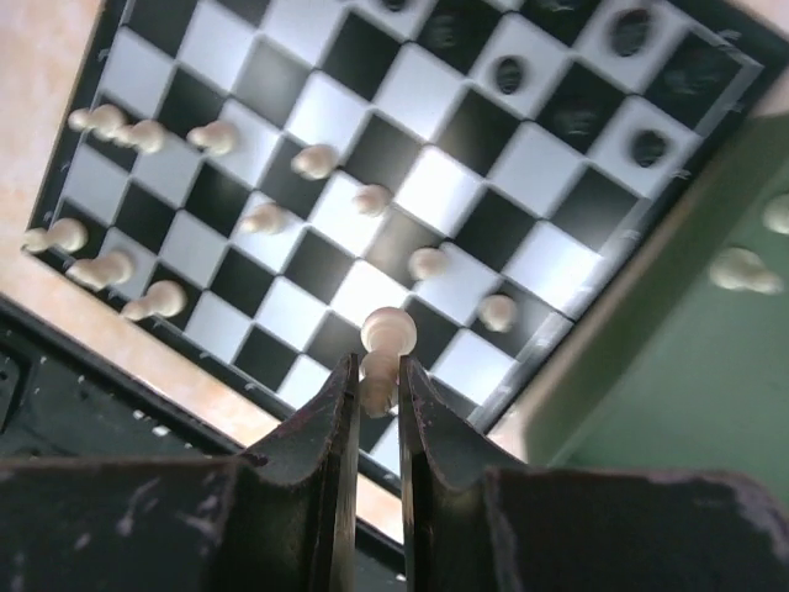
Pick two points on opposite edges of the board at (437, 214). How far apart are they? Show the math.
Physical span ≈ 32.9 cm
Opposite edges: (33, 214), (662, 214)
Span in pixels = 662 − 33 = 629 px
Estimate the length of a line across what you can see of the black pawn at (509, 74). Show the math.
Physical span ≈ 1.6 cm
Opposite edges: (509, 56), (509, 94)
Span in pixels = 94 − 56 = 38 px
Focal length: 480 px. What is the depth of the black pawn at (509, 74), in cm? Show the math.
Depth = focal length × physical span ÷ span in pixels = 480 × 1.6 ÷ 38 = 20.2 cm
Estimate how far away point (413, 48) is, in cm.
21.2
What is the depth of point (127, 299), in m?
0.275
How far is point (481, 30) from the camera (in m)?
0.206
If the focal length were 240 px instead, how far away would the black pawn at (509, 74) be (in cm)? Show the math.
Depth = focal length × physical span ÷ span in pixels = 240 × 1.6 ÷ 38 = 10.1 cm
